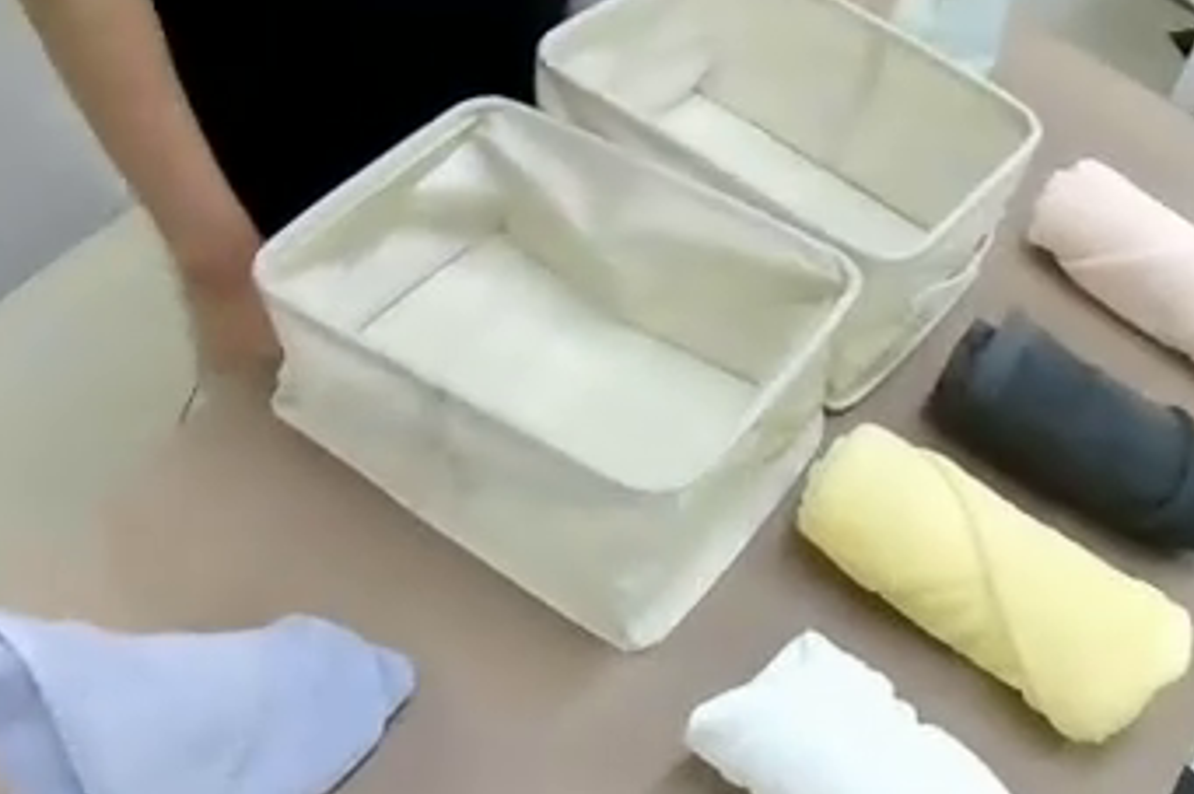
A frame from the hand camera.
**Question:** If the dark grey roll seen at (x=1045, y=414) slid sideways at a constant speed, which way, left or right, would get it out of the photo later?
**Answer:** Left.

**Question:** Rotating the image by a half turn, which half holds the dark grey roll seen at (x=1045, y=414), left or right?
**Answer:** Left.

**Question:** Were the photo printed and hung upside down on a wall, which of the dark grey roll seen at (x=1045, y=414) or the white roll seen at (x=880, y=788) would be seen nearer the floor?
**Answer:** The dark grey roll.

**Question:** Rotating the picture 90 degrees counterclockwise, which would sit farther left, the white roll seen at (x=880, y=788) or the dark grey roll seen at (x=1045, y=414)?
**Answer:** The dark grey roll.

